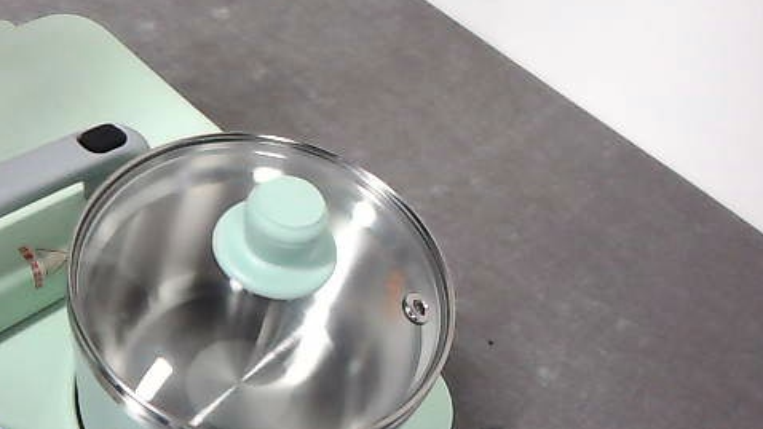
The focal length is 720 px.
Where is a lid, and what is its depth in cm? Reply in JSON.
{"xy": [259, 291], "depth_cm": 26.6}
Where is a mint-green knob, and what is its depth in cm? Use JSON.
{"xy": [273, 246], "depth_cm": 25.9}
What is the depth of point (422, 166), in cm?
58.0
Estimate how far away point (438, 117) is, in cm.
62.3
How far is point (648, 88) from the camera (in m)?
0.635
